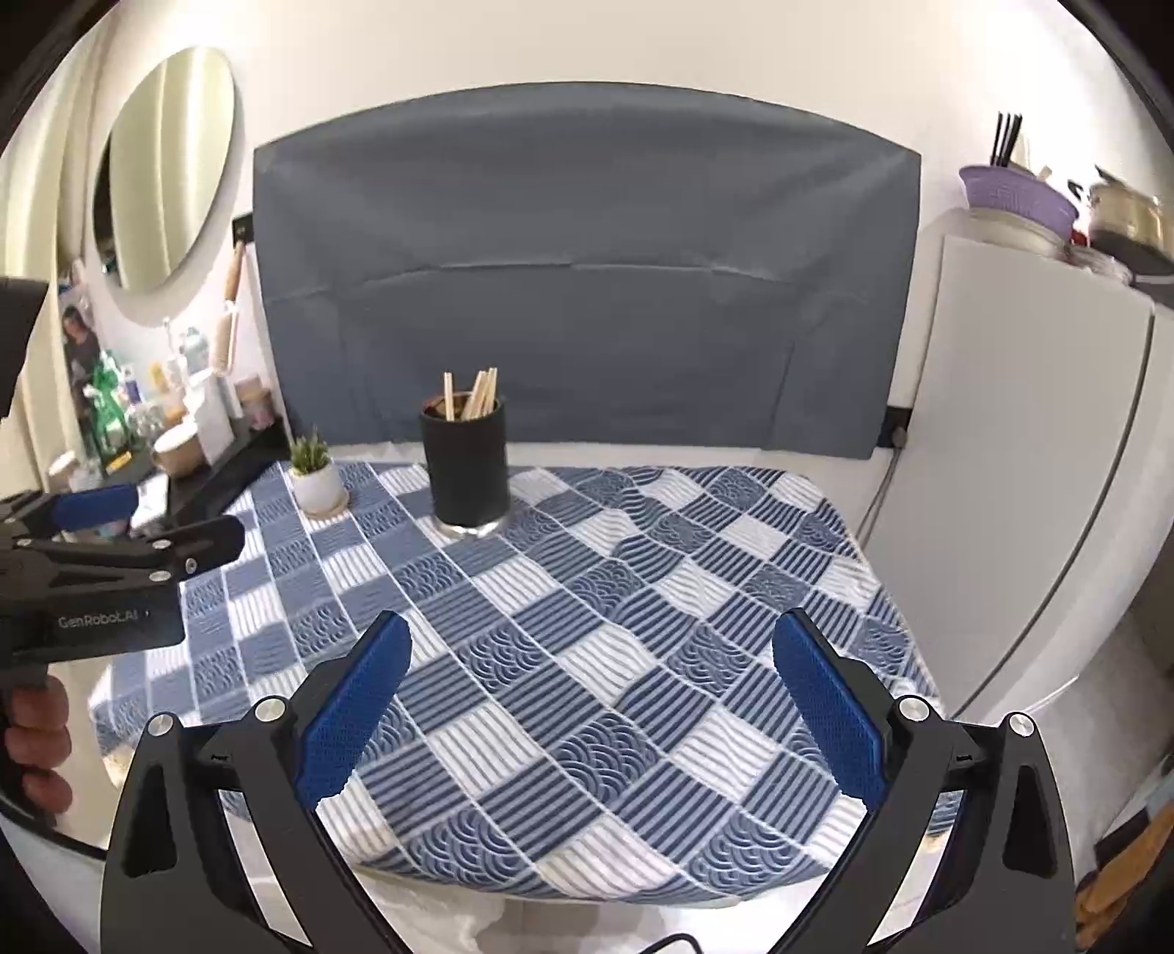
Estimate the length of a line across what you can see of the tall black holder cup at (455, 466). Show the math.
True size ≈ 9.9 cm
Opposite edges: (428, 468), (506, 463)
Size in the image = sqrt((506 - 428)^2 + (468 - 463)^2) = 78 px
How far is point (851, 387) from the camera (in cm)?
70.1
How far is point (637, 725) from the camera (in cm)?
35.5
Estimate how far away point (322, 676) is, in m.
0.076
